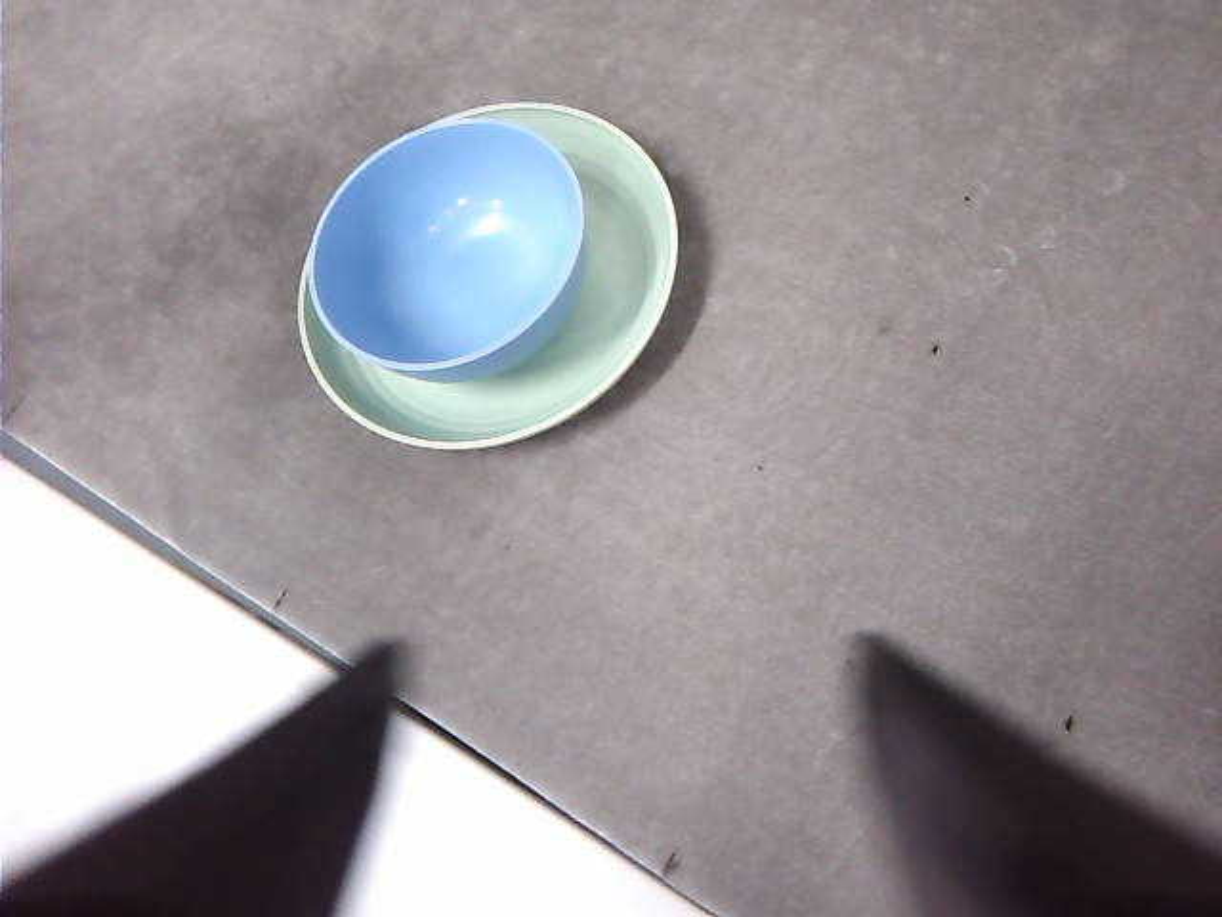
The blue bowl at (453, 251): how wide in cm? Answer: 12.8 centimetres
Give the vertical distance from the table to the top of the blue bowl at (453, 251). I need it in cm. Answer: 5.7 centimetres
